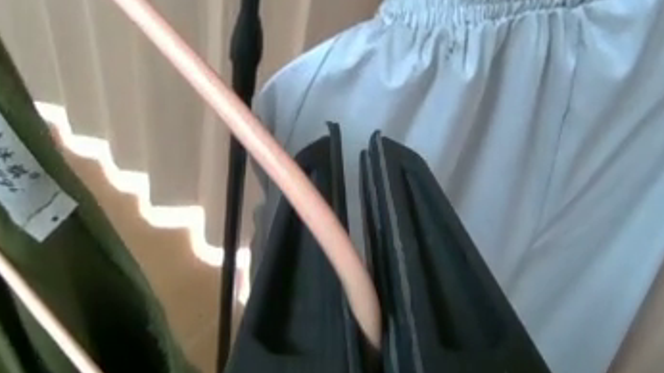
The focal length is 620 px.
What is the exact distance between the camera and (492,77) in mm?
420

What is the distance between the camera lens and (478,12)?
0.395 metres

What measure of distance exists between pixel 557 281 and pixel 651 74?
0.758 feet

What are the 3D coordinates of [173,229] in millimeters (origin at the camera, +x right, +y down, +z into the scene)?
(-376, 101, 1482)

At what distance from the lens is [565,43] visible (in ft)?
1.409

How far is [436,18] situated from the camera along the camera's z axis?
0.393m

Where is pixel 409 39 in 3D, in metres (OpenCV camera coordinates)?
(0.049, -0.092, 0.392)

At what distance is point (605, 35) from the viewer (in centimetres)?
43.8

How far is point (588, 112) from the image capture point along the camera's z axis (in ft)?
1.560

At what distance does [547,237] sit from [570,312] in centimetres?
10.1

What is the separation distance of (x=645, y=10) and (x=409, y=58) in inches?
6.73

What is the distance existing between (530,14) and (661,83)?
0.411ft

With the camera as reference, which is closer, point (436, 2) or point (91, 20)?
point (436, 2)

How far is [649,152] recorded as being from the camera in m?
0.491

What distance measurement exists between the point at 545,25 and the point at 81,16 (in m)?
0.957

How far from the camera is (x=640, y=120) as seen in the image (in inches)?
18.70

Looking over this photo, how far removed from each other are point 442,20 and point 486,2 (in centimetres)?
3.0

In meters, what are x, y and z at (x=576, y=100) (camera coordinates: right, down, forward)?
(0.179, -0.063, 0.465)

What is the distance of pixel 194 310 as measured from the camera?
1.353 m
